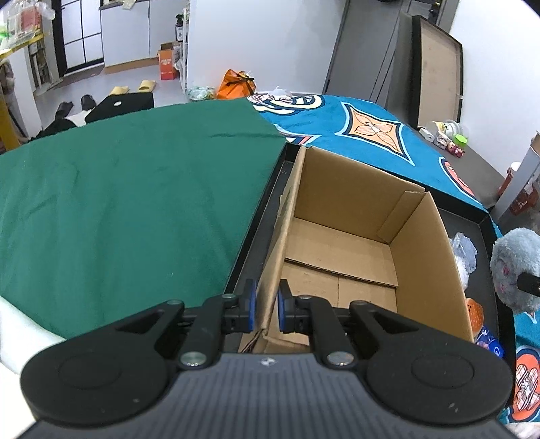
the crumpled plastic bag near <465, 250> camera distance	11.7 in
the blue patterned cloth near <365, 135> depth from viewpoint	19.7 in
the open box near <354, 243> distance from viewpoint	10.9 in
the black tray near <257, 233> camera range	11.2 in
the orange burger toy near <474, 308>-the green cloth near <128, 206> closer to camera	The orange burger toy
range to the spot at <428, 85>	24.9 in
